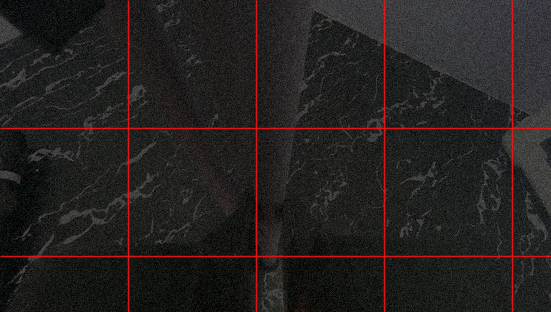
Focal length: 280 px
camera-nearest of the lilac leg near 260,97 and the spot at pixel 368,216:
The lilac leg near 260,97
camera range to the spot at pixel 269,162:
107 millimetres
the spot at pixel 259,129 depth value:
96 millimetres
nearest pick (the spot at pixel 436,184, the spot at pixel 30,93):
The spot at pixel 436,184
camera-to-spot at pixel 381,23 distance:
474 millimetres
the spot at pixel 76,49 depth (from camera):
459 millimetres
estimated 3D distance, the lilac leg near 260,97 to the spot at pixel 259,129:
14 millimetres
